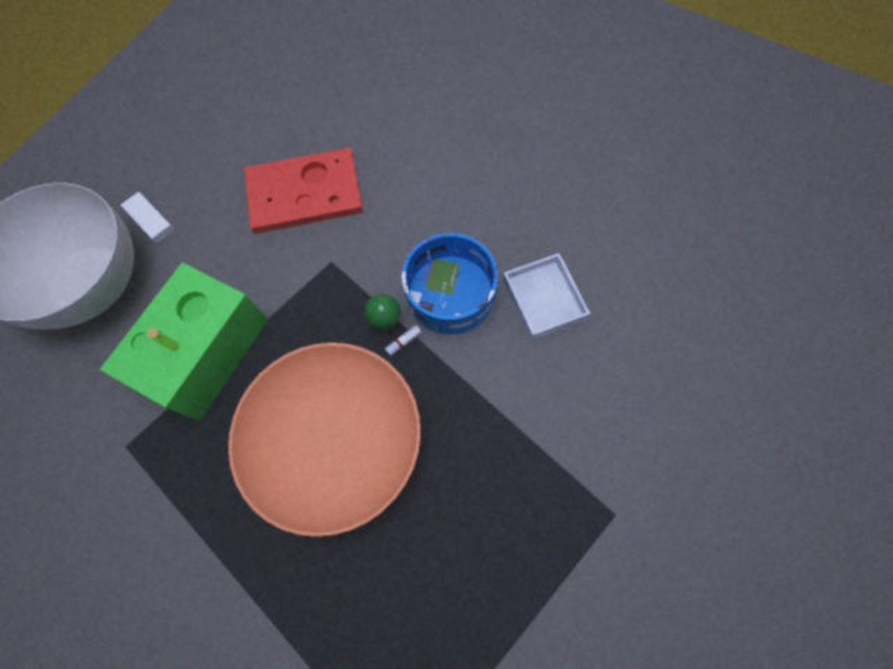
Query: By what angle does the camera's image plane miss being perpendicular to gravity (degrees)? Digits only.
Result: 20
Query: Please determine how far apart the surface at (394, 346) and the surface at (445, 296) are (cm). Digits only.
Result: 8.6
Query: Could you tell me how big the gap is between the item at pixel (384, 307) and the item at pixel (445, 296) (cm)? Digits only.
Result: 1.0
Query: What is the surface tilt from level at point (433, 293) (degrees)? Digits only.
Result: 0
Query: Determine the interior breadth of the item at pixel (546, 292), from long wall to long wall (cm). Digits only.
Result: 6.3
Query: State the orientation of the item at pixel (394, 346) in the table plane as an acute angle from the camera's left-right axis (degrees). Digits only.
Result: 39
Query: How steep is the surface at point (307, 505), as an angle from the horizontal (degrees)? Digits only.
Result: 37
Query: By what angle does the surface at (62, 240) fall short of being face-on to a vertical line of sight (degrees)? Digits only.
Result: 43
